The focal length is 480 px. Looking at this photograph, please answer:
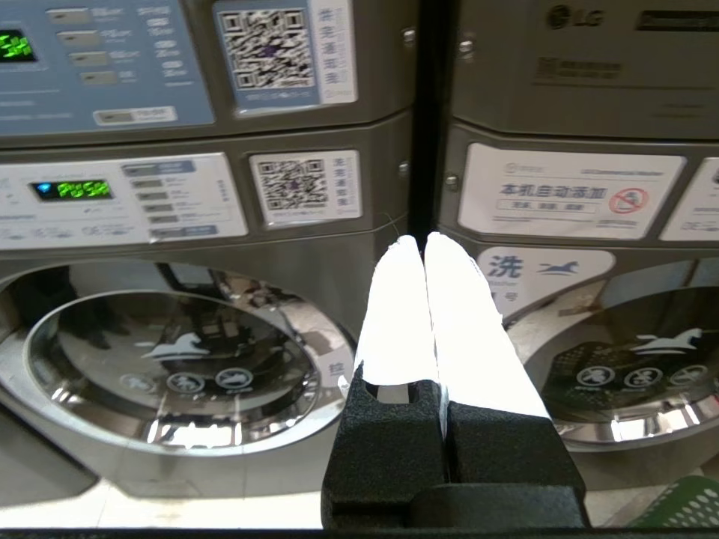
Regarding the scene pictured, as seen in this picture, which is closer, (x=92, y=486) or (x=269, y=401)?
(x=269, y=401)

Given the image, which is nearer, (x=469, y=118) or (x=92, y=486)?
(x=469, y=118)

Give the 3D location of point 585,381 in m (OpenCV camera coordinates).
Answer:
(0.351, 0.173, 0.738)

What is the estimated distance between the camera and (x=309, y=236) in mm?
534

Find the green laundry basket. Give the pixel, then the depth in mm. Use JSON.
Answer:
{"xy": [698, 510], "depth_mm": 869}

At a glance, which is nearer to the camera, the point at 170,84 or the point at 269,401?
the point at 170,84

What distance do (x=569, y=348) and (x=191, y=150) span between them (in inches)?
21.35

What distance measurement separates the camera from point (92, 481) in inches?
46.48

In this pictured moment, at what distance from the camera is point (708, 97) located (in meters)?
0.371

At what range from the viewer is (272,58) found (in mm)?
384

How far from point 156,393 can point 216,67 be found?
0.578 metres

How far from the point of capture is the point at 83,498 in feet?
3.875

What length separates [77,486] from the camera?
115.6cm

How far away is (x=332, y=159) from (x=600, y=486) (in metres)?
1.053

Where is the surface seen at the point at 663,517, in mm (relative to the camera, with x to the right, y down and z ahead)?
(581, 475, 894)

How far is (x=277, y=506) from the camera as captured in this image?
1158 millimetres

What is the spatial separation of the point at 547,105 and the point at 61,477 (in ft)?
4.068

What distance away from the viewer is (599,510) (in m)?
1.107
